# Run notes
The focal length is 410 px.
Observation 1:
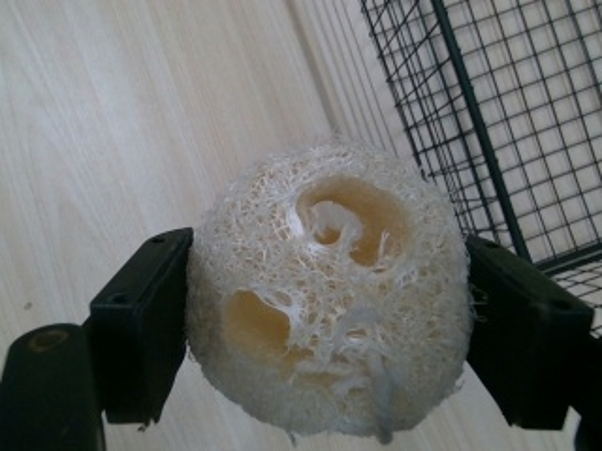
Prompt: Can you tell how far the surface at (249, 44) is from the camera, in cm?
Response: Around 21.1 cm

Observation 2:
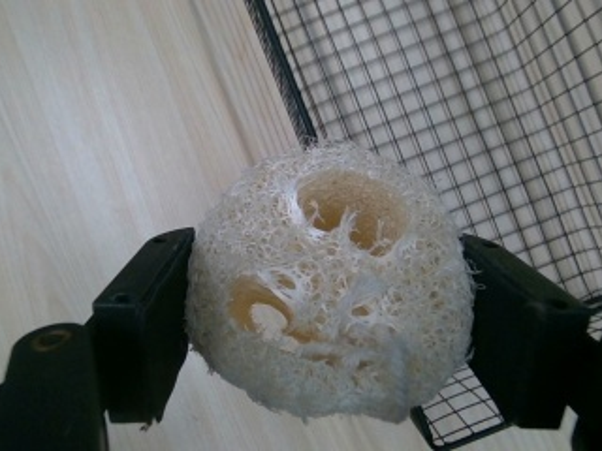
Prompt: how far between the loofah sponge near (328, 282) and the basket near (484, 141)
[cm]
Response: Around 22.0 cm

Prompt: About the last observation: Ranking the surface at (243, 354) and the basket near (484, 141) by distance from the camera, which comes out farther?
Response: The basket near (484, 141)

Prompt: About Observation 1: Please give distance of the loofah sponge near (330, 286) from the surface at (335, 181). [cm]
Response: Around 2.2 cm

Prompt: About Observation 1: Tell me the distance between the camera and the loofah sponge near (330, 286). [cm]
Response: Around 7.7 cm

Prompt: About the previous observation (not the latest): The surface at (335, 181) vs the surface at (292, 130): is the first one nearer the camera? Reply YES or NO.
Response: YES

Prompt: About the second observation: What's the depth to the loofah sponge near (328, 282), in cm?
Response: Around 7.7 cm

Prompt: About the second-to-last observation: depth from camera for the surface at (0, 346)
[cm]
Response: Around 20.8 cm

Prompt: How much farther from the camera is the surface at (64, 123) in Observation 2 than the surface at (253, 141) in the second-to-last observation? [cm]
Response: 3.6 cm

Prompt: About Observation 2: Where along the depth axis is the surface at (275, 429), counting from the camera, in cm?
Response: Around 25.3 cm

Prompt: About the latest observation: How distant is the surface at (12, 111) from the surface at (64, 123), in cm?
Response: Around 3.5 cm

